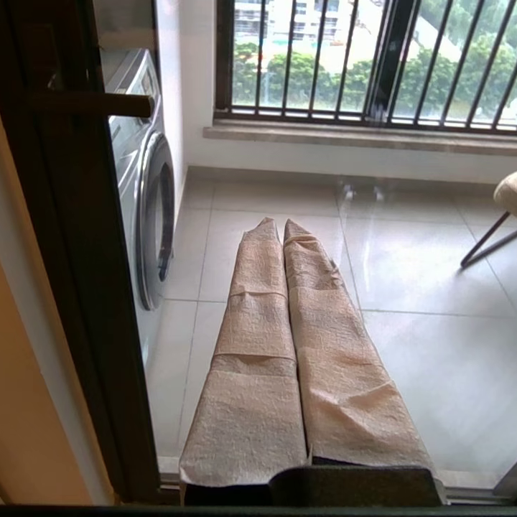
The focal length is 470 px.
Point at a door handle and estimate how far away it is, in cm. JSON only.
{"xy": [96, 105], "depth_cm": 44.1}
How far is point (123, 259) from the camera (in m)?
0.653
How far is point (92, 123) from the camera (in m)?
0.522
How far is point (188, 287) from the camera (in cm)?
169.7
